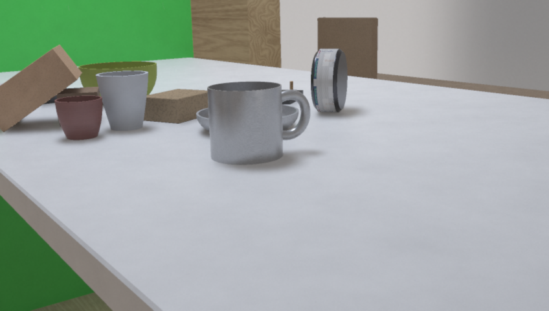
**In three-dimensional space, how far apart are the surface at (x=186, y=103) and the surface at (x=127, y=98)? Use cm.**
8.7 cm.

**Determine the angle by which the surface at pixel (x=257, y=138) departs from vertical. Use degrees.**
0 degrees.

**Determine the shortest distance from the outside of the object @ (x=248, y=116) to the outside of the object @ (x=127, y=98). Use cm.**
15.9 cm.

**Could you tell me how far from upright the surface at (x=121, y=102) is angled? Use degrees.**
11 degrees.

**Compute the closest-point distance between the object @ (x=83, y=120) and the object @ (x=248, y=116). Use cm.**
16.6 cm.

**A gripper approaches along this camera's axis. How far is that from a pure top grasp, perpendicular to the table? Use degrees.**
76 degrees.

